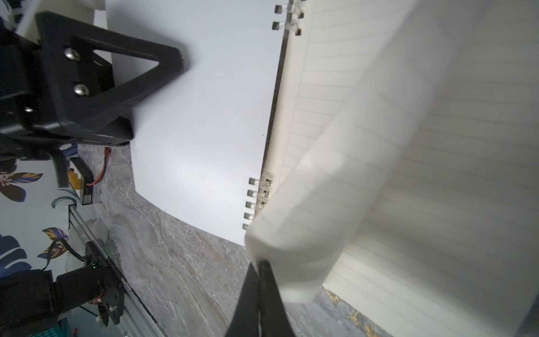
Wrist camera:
<question>Along the approach axis only, how far from the fingertips to the white notebook @ [399, 215]? Give it in inches.</question>
<answer>Estimated 1.0in.</answer>
<question>Looking at the gripper, is the white notebook @ [399, 215] off to its left or its right?</question>
<answer>It's right for the white notebook @ [399, 215].</answer>
